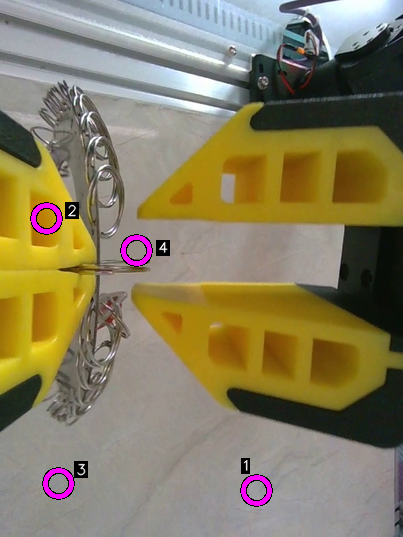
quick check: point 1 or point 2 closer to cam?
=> point 2
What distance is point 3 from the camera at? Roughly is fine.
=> 29 centimeters
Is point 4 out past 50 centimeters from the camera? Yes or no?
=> no
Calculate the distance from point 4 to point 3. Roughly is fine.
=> 22 centimeters
